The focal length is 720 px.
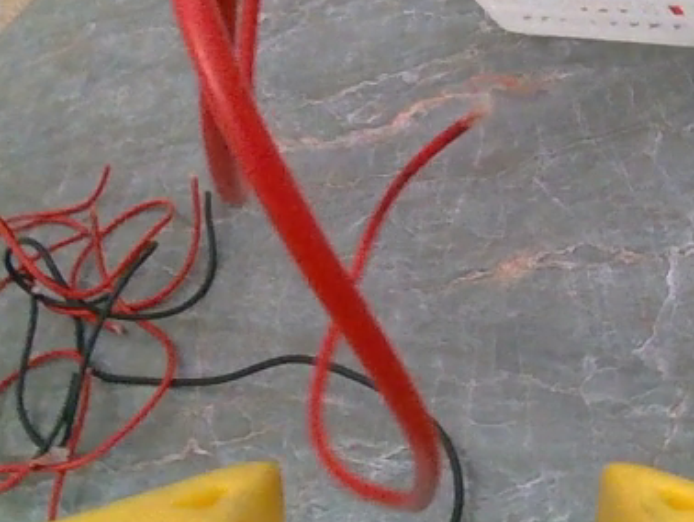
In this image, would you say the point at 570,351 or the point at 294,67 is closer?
the point at 570,351

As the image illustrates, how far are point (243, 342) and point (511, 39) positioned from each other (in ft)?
0.65

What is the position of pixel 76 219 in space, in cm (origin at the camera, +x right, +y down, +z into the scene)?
(-15.5, -2.4, 43.8)

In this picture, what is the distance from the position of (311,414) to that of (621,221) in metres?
0.14

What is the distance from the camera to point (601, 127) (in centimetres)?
29.8

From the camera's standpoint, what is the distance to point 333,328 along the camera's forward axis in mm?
309

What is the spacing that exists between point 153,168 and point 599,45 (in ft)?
0.85

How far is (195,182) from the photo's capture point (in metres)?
0.40

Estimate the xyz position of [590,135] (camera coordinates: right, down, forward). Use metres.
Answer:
(0.105, -0.054, 0.299)

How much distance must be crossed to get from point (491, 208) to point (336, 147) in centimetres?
10.0

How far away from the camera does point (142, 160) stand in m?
0.44

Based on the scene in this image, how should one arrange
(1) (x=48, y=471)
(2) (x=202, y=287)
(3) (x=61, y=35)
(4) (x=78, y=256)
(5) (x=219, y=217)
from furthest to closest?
(3) (x=61, y=35)
(4) (x=78, y=256)
(5) (x=219, y=217)
(2) (x=202, y=287)
(1) (x=48, y=471)

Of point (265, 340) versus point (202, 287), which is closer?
point (265, 340)

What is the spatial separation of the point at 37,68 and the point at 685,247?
0.50m

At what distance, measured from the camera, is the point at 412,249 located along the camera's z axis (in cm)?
31.1

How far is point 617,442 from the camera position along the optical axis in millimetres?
229

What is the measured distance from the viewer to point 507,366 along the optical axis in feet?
0.86

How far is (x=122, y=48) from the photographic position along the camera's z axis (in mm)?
529

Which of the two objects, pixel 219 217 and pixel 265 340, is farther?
pixel 219 217

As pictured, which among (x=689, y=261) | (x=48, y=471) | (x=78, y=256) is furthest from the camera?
(x=78, y=256)

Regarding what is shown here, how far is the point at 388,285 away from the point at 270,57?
199 mm

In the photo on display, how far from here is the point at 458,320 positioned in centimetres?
28.2

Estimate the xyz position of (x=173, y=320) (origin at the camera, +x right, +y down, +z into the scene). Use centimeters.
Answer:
(-8.1, 2.8, 35.7)
